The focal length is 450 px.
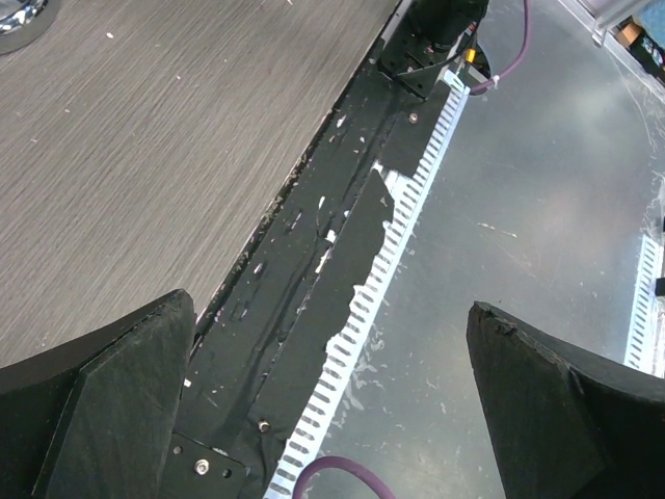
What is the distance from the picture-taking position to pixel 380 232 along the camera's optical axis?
445 millimetres

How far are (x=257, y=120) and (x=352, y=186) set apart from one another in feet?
0.364

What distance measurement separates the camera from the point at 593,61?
0.692m

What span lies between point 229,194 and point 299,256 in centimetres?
8.2

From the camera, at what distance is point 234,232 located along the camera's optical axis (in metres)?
0.386

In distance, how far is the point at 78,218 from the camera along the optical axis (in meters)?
0.339

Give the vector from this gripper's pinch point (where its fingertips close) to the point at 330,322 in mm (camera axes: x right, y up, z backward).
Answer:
(-1, -47, -251)

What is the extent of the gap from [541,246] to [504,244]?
6.2 cm

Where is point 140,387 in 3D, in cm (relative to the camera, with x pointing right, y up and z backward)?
(-4.6, -3.3, -10.8)

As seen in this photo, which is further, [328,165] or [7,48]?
[328,165]

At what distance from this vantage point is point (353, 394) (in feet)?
1.287

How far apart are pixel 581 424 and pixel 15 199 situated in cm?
37.4

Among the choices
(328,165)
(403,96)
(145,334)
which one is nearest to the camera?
(145,334)

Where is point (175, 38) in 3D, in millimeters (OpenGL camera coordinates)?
(-143, 191, -407)

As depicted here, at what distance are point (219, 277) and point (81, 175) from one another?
0.428ft

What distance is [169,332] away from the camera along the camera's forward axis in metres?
0.126

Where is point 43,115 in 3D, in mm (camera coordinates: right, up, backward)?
(-222, 102, -346)

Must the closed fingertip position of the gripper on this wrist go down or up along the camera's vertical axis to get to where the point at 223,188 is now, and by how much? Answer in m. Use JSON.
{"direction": "up", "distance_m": 0.071}

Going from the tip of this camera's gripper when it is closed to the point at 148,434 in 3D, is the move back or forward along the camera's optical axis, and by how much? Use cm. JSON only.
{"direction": "back", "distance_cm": 3.6}

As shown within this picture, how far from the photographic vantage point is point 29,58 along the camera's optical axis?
0.352 meters

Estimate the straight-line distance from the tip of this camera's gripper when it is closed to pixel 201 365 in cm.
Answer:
23.5

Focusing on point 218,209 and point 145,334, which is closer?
point 145,334

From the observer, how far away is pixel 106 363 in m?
0.092

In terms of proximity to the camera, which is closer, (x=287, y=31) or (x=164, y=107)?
(x=164, y=107)

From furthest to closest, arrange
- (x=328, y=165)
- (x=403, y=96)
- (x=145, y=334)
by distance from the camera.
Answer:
(x=403, y=96) → (x=328, y=165) → (x=145, y=334)

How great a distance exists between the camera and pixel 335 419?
0.380 metres

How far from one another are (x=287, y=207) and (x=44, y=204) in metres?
0.189
